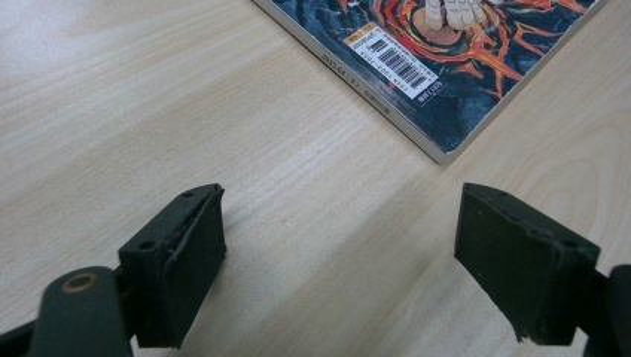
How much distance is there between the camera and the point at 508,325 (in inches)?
4.20

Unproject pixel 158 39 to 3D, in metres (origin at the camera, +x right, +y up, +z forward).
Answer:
(-0.066, 0.058, 0.134)

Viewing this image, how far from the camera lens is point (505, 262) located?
0.245ft

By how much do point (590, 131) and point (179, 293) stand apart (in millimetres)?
181

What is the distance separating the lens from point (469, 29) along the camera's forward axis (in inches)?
6.03

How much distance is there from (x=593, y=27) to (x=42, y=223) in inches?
10.74

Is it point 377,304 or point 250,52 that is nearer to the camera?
point 377,304

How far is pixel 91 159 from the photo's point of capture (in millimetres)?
109

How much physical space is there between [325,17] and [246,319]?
125 mm

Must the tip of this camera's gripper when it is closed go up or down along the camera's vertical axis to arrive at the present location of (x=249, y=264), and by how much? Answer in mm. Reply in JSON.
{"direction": "down", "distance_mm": 20}

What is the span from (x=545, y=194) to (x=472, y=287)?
2.14 inches

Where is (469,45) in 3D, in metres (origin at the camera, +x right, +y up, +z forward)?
(0.071, 0.062, 0.148)

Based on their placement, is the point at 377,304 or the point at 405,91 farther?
the point at 405,91

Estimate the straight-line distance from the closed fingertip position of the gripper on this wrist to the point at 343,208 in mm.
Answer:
4

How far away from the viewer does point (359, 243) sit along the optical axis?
0.112 meters

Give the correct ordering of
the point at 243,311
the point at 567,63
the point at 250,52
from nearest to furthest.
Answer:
the point at 243,311 → the point at 250,52 → the point at 567,63

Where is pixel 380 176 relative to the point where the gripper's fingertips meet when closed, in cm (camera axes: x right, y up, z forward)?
(1.5, 0.8, 1.0)

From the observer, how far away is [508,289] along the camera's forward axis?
74 mm

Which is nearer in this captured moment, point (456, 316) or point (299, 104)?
point (456, 316)

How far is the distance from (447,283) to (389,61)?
0.090 metres

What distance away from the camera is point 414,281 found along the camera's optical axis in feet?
0.356

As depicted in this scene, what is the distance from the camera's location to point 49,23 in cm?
12.9

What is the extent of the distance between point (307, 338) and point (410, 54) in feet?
0.391

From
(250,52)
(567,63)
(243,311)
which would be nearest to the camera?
(243,311)

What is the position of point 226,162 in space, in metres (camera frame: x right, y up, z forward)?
(-0.032, 0.006, 0.116)

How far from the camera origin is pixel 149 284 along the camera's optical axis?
6.0 cm

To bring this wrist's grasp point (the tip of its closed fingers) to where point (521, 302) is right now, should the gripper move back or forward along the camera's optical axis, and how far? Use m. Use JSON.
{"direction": "back", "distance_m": 0.044}
